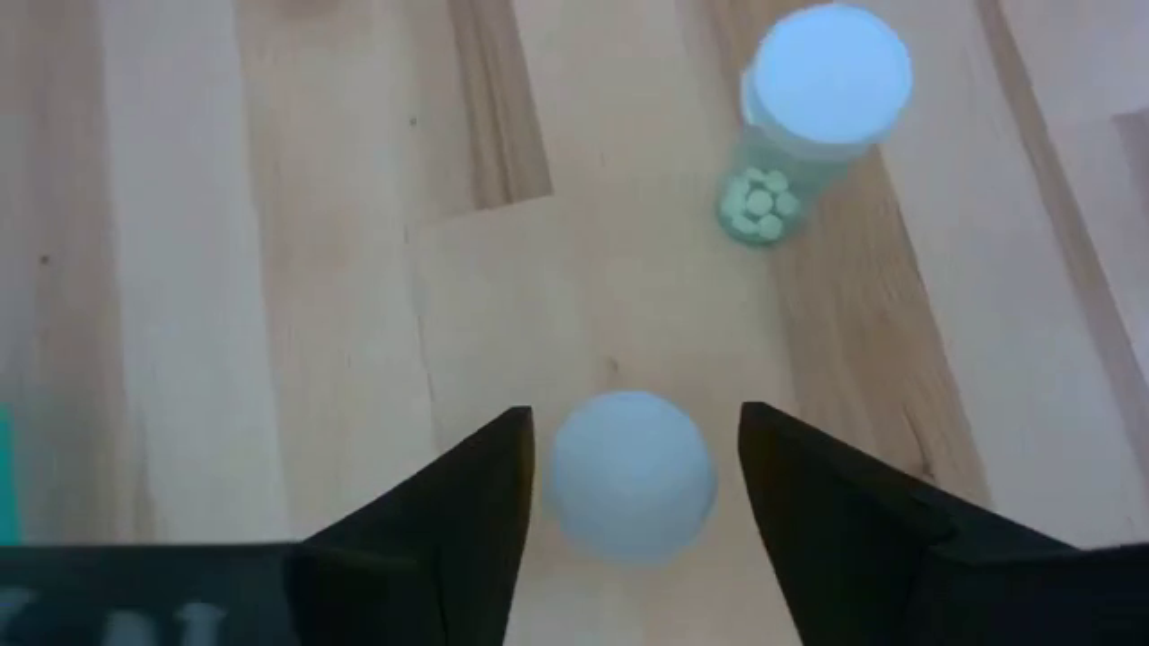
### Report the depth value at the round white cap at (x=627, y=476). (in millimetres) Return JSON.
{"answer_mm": 89}

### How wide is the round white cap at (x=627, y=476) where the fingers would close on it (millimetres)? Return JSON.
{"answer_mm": 26}

